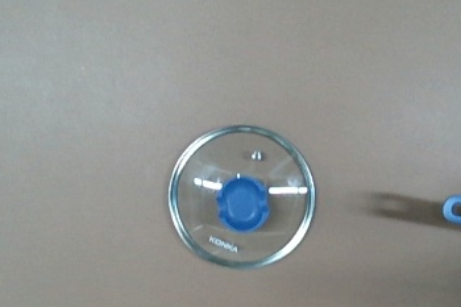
**Looking at the blue knob, how wide is it, in mm?**
Approximately 51 mm

**What distance is the blue knob from the camera at, in mm?**
Approximately 552 mm

